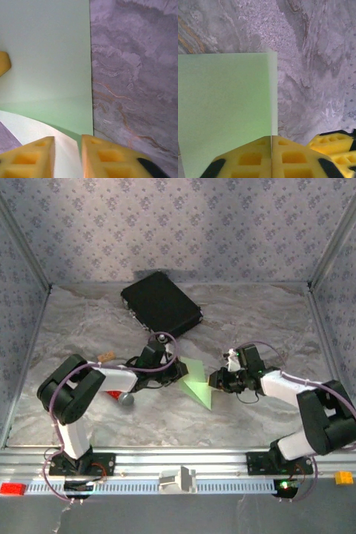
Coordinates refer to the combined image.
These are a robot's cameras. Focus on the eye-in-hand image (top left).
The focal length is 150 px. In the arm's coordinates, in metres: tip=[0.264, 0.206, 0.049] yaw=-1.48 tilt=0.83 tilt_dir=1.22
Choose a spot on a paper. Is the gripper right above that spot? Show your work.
Paper: at (39, 51)
Going straight down, the gripper lands at: (100, 126)
Offset right in the picture: about -0.072 m
Offset up in the picture: about 0.065 m
Picture right, in the arm's axes = (cos(yaw), sin(yaw)) = (cos(-1.48), sin(-1.48)) = (0.091, -0.996)
Picture up, in the arm's axes = (-sin(yaw), cos(yaw)) = (0.996, 0.091)
Move = offset right * picture right + offset up * picture up = -0.072 * (0.091, -0.996) + 0.065 * (0.996, 0.091) = (0.058, 0.078) m
New position = tip + move = (0.264, 0.206) + (0.058, 0.078) = (0.322, 0.284) m
Length of the move = sqrt(0.058^2 + 0.078^2) = 0.097 m
Lined up (within 0.02 m)? 0.097 >= 0.02, so no
